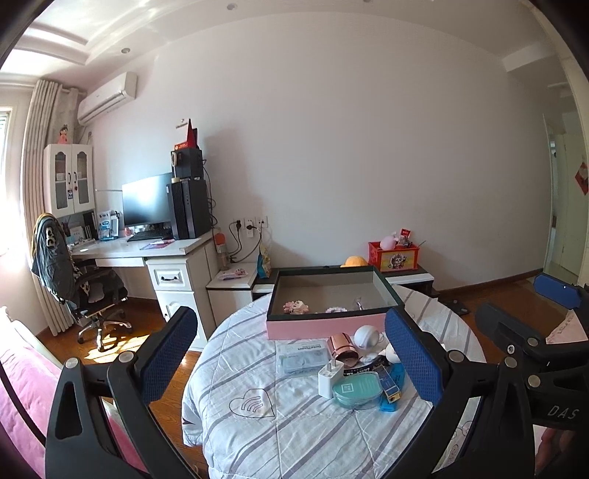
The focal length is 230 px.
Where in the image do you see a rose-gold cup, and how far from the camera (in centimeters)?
[341,347], 34.0 centimeters

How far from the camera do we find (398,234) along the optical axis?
159.1cm

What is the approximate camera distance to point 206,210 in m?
1.512

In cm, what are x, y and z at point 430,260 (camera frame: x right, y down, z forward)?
(119.0, 15.0, 163.5)

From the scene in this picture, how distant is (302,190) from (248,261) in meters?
0.662

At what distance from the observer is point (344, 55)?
129.4 cm

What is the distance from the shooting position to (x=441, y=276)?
1.663 metres

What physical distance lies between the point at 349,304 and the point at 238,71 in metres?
1.800

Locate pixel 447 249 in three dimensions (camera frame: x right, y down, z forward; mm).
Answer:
(1358, 62, 1603)

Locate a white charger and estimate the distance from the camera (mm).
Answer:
[329,375], 273 mm

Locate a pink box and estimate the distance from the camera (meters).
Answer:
(313, 328), 0.422 meters

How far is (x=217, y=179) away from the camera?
62.41 inches

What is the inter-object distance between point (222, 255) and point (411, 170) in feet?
5.079

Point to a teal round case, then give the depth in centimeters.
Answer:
(356, 393), 25.1 centimeters

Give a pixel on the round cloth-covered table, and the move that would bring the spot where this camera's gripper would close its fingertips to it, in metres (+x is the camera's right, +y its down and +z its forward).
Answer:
(279,434), offset (-0.012, 0.215, 0.086)

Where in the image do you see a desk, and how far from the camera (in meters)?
[147,254], 1.159 meters

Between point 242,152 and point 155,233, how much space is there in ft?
2.986

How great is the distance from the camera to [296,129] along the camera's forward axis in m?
1.475

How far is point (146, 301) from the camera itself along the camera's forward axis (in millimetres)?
1950

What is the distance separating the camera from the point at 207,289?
4.473ft

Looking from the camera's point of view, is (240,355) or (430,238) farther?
(430,238)

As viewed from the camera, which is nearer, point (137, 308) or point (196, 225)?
point (196, 225)

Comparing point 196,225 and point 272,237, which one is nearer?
point 196,225
